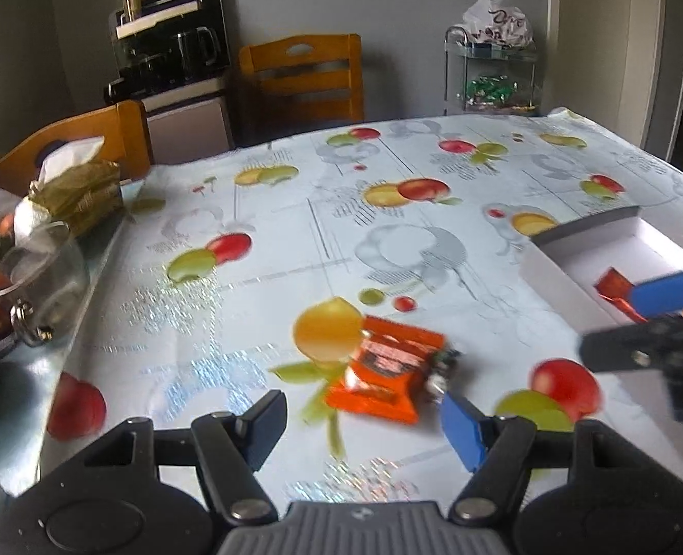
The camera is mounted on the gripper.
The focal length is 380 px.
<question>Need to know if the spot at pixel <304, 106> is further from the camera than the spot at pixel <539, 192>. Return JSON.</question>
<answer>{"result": true}</answer>
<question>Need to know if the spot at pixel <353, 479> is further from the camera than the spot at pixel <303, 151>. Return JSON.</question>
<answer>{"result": false}</answer>
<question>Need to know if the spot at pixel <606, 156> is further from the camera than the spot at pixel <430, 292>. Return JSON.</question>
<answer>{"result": true}</answer>
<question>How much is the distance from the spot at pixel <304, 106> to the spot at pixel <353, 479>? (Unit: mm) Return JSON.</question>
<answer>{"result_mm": 1333}</answer>
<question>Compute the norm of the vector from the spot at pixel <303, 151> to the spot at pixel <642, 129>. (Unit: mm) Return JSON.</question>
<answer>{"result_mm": 2352}</answer>
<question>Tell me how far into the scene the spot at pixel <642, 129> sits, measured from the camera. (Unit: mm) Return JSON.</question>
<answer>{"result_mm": 1684}</answer>
